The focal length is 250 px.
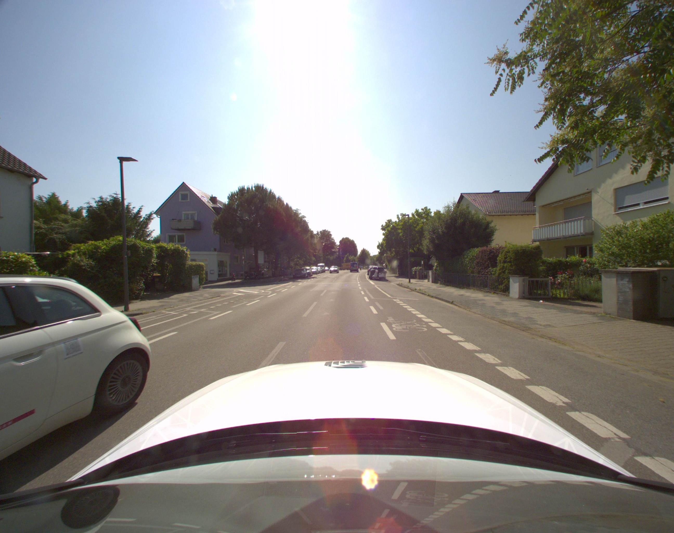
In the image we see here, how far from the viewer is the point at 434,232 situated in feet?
64.5

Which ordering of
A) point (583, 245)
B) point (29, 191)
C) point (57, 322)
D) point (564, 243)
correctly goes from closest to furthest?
point (57, 322) < point (29, 191) < point (583, 245) < point (564, 243)

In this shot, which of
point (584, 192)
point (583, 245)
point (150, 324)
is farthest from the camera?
point (583, 245)

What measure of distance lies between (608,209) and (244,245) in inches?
1247

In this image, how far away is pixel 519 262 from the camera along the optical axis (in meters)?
11.0

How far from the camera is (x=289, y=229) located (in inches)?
1416

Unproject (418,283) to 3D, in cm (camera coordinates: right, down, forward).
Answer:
(659, 151, 2154)

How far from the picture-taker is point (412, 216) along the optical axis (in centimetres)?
3461

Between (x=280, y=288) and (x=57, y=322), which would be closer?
(x=57, y=322)

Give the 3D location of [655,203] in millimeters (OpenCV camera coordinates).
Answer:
(15215, -2927, 12228)

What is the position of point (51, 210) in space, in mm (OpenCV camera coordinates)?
(-17863, -3296, 15545)

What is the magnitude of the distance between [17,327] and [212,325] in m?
4.73

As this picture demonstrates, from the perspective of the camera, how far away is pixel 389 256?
4753cm

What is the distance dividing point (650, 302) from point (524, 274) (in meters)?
4.75

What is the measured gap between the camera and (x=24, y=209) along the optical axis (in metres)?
13.2

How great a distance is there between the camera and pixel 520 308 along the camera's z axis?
8656 millimetres

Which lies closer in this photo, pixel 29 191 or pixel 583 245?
pixel 29 191

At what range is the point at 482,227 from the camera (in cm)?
1791

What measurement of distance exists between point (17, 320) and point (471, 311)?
9.85m

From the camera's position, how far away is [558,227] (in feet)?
56.3

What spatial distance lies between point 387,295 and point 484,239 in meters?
10.3

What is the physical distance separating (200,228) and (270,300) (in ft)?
91.4

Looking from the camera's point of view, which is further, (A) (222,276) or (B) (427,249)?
(A) (222,276)
